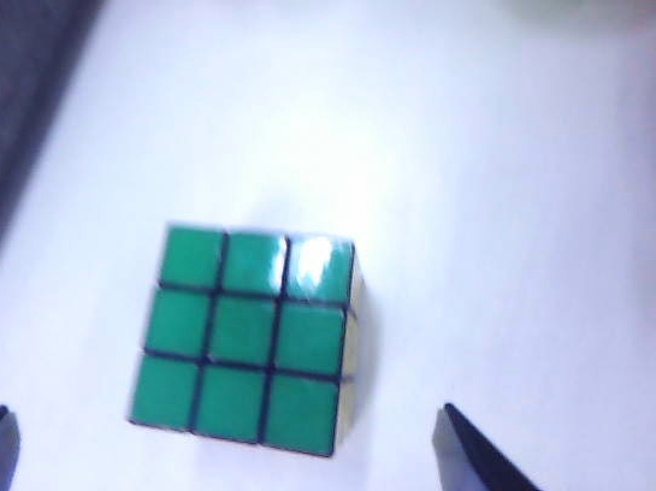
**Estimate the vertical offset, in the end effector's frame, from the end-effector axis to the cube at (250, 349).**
3.1 centimeters down.

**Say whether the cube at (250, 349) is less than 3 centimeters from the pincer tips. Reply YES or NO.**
NO.

